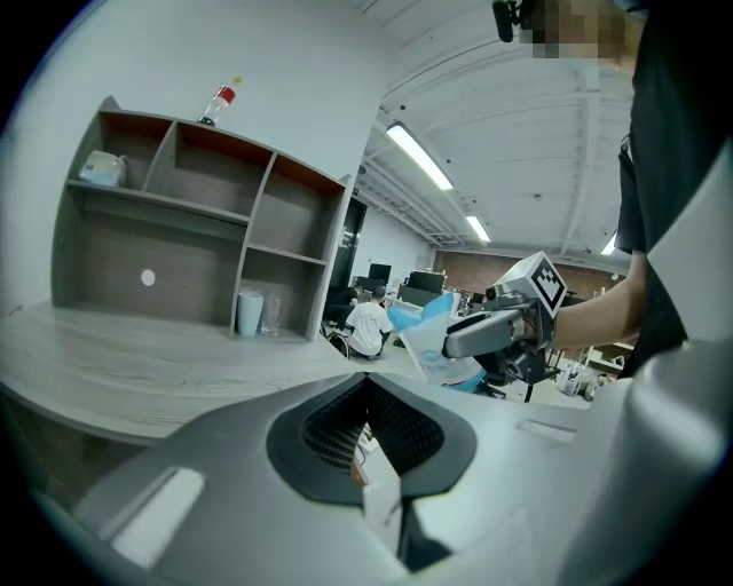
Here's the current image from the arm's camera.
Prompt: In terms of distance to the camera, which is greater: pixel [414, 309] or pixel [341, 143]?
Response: pixel [414, 309]

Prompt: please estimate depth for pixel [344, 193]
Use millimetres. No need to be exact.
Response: 557 millimeters

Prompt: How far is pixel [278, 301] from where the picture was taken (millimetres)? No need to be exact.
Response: 530 millimeters

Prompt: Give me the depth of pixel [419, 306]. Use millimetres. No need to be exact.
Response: 2580 millimeters

